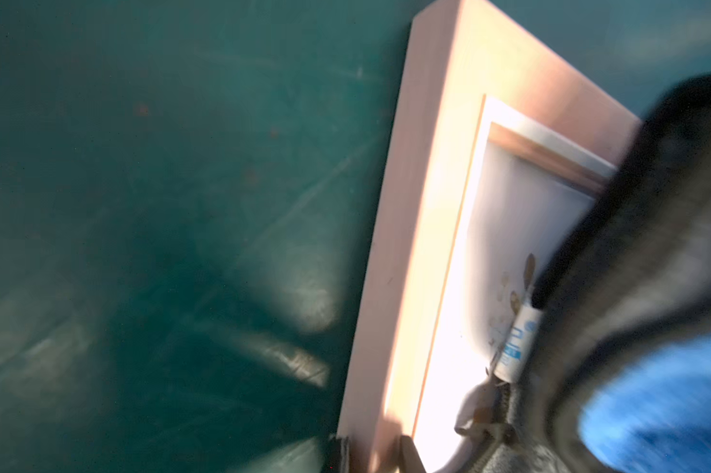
Operator: In order to align with the small white tag, should the arm translate left or right?
Robot: right
Operator: From the tips of the fingers, how far forward along the approach axis is the small white tag?
Robot: about 2.0 cm
